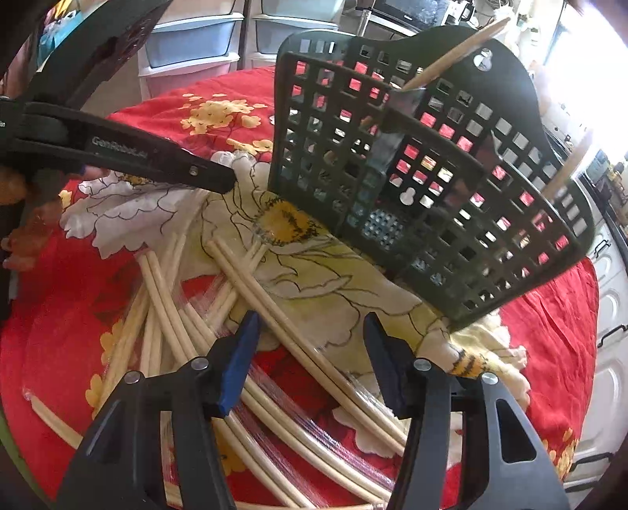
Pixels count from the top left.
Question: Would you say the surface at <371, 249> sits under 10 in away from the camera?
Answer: yes

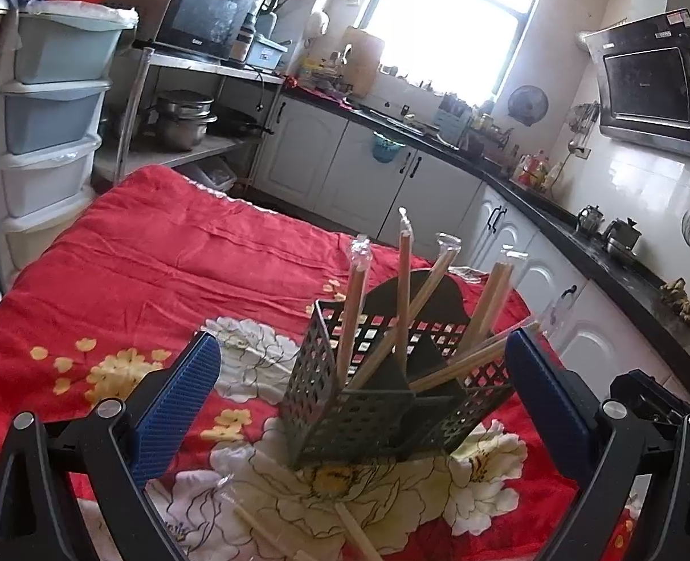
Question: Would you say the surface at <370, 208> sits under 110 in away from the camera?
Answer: yes

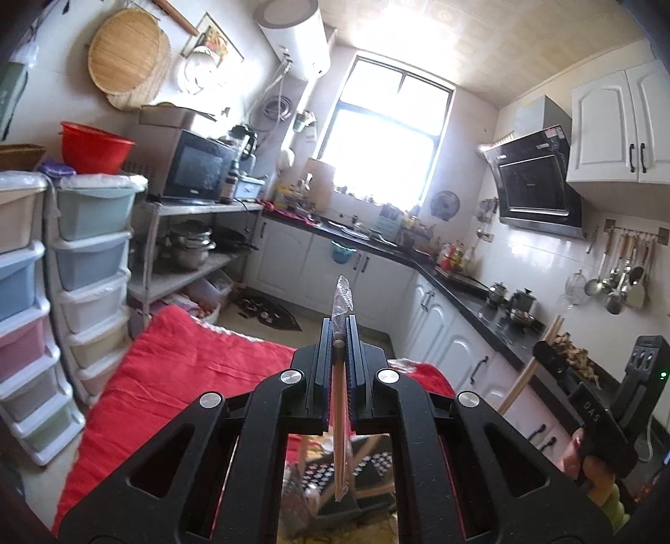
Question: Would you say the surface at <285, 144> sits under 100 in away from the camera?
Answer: yes

